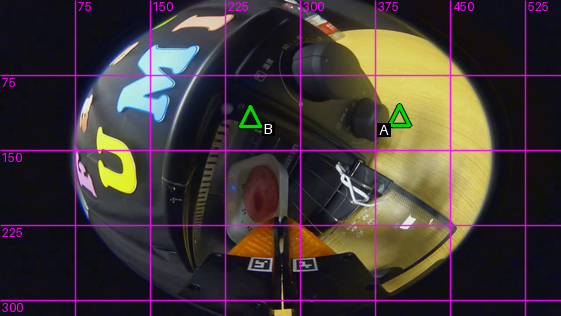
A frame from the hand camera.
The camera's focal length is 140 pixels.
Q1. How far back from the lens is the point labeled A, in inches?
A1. 5.1

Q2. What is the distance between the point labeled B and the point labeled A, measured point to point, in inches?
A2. 7.3

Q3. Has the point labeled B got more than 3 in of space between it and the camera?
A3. no

